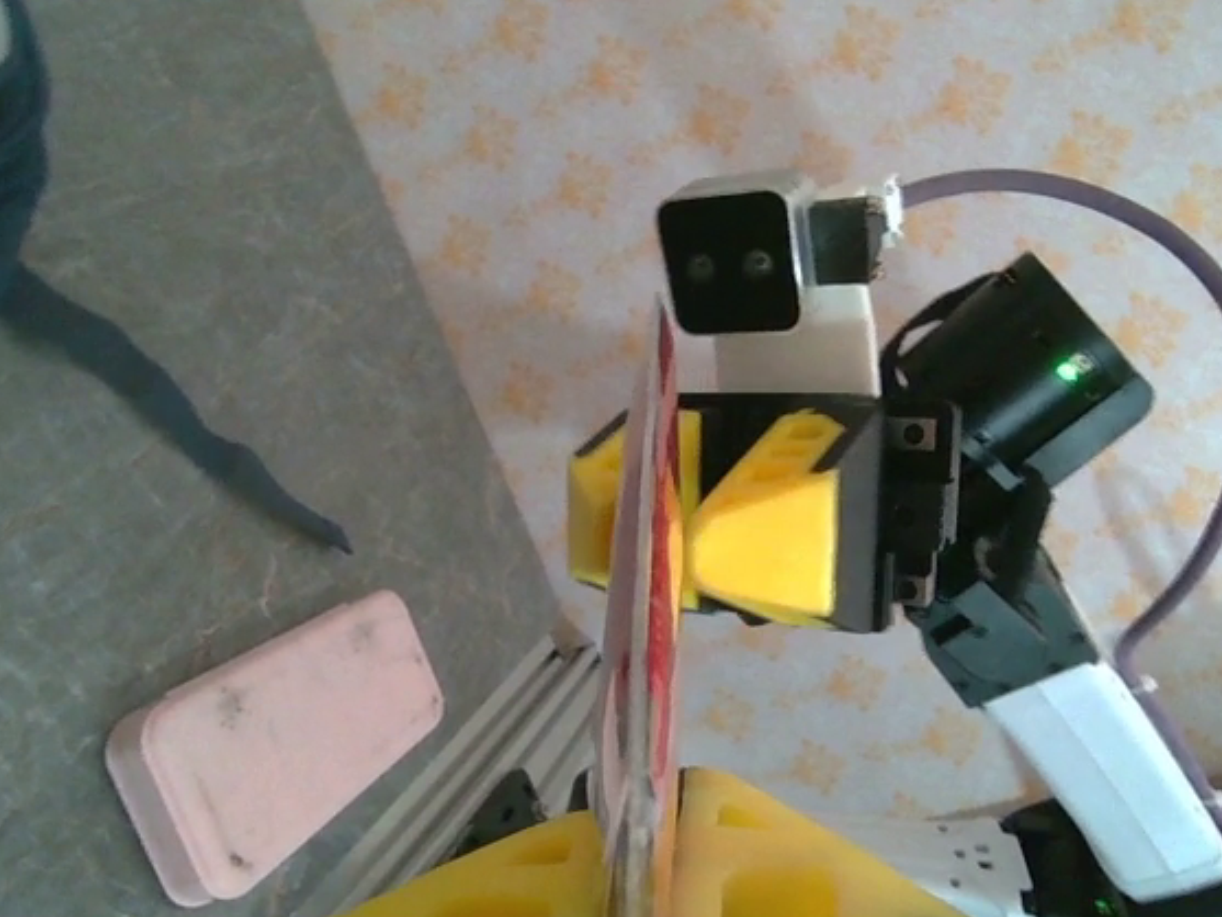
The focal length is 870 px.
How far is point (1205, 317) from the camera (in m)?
0.64
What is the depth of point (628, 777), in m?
0.07
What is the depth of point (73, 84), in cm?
46.0
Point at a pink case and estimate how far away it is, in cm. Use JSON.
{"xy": [229, 773], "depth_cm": 37.5}
